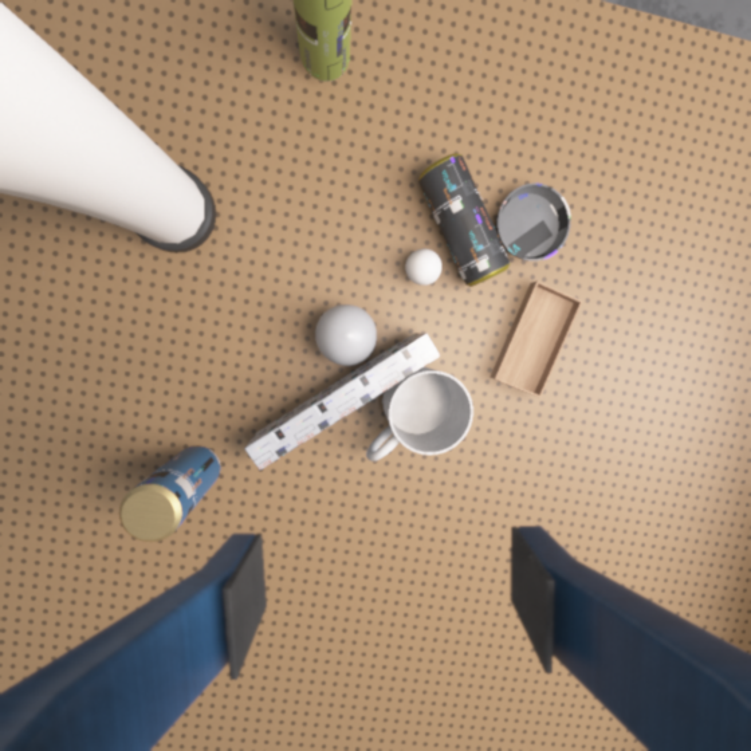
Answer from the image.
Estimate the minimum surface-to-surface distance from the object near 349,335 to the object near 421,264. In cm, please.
About 6.4 centimetres

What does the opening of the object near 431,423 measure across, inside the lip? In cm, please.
About 8.4 centimetres

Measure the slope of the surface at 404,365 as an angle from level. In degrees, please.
About 0°

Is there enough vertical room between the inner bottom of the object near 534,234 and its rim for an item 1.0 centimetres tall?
Yes

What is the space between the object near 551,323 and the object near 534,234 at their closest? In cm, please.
About 2.3 centimetres

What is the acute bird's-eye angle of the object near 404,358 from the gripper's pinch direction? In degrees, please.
About 30°

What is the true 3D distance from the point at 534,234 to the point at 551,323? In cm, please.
About 10.9 centimetres

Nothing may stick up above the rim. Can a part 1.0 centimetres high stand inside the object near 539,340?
Yes

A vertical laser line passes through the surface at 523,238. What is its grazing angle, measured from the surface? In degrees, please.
About 90°

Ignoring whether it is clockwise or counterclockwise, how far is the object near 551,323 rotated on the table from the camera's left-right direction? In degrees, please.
About 68°

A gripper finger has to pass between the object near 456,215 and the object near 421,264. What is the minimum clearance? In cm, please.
About 1.5 centimetres

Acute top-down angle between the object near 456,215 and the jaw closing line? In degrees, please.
About 65°

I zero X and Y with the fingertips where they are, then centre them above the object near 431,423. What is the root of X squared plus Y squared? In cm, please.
About 8.2 centimetres

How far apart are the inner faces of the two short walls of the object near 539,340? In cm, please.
About 12.0 centimetres

